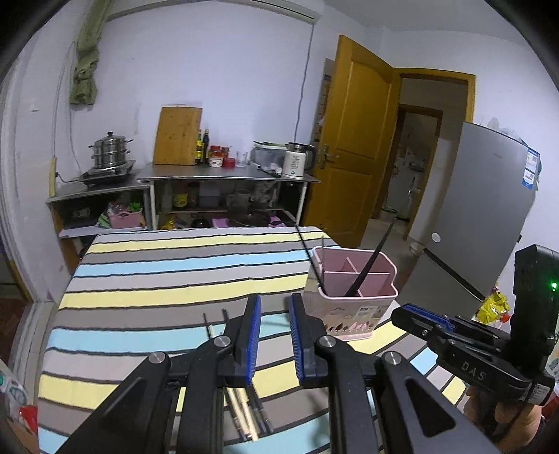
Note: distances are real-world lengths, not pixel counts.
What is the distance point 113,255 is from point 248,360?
1.790ft

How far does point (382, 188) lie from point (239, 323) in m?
3.54

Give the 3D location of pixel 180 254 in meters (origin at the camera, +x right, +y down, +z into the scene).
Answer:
(-0.241, 0.026, 0.497)

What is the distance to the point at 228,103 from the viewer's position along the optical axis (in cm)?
132.5

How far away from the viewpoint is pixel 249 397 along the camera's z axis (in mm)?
238

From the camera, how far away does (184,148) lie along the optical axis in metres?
1.31

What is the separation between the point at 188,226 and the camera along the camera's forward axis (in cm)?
160.0

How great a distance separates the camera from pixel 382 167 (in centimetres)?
179.6

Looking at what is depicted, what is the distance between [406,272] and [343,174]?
1.23m

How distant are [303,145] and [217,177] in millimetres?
603

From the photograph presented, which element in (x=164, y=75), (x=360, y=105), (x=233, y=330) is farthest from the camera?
(x=360, y=105)

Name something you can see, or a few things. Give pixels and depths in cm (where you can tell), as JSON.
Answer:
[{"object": "yellow door", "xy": [353, 139], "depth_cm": 150.2}, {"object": "grey refrigerator", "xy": [478, 209]}, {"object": "striped cloth", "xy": [167, 279], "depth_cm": 41.2}]

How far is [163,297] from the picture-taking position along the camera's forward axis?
0.37 meters

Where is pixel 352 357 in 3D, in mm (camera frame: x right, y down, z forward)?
(27, 41, 66)

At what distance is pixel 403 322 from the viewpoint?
0.15 m

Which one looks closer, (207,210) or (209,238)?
(209,238)

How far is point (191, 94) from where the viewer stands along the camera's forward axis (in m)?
1.18

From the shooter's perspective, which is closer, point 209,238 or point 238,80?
point 209,238
